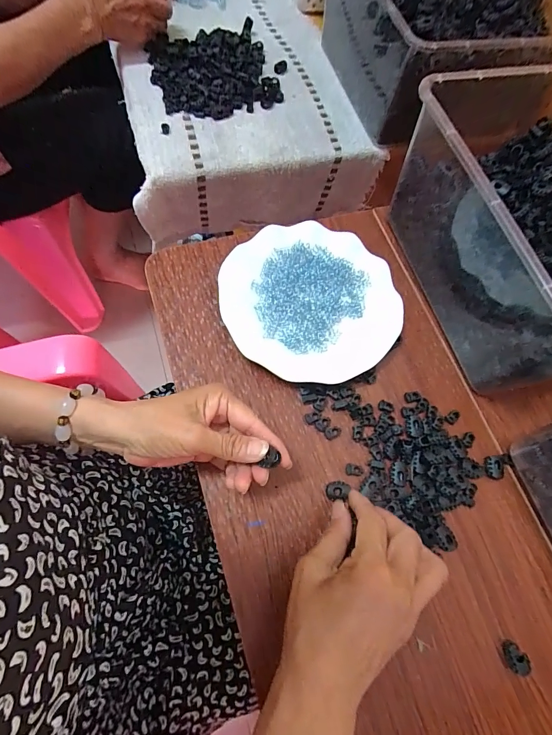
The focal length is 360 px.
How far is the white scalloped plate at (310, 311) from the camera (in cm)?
38.1
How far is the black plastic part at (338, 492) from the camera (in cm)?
32.8
